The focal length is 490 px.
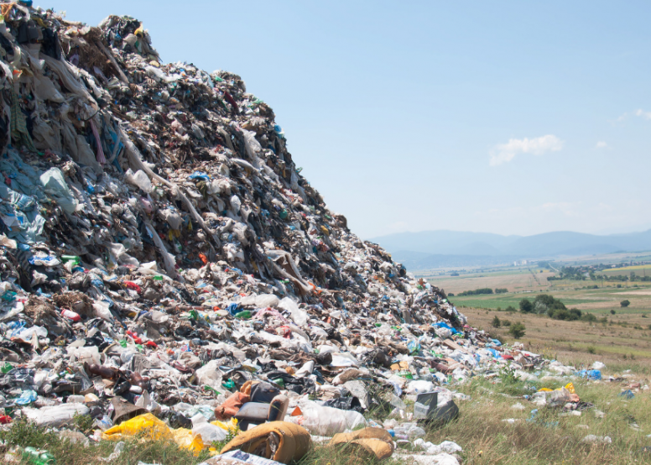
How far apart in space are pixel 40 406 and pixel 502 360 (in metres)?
10.0

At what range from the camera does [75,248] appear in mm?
8219

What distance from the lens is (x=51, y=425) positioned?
4.10 m

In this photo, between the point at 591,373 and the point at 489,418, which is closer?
the point at 489,418

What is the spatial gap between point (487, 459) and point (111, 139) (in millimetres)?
9902

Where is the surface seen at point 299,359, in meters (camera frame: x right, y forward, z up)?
(-0.41, 7.35, -1.93)

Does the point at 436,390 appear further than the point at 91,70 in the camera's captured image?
No

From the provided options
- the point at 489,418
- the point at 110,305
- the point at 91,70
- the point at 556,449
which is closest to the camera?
the point at 556,449

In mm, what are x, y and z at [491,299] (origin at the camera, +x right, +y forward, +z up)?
(24984, 73847, -10096)

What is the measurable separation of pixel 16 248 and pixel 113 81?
8396 mm

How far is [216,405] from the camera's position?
5.38m

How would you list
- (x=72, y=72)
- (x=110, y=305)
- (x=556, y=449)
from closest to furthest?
(x=556, y=449) → (x=110, y=305) → (x=72, y=72)

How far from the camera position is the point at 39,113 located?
9.34 m

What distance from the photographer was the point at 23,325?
5.83 m

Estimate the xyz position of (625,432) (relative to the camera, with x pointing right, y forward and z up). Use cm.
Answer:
(347, 566, -232)

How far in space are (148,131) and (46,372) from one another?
960 centimetres

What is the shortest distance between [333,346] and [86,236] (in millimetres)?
4798

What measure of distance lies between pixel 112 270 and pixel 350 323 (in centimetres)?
591

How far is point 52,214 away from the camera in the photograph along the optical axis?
26.7ft

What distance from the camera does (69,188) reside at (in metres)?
8.82

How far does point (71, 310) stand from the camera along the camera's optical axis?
6.70 metres

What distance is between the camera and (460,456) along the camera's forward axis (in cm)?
436
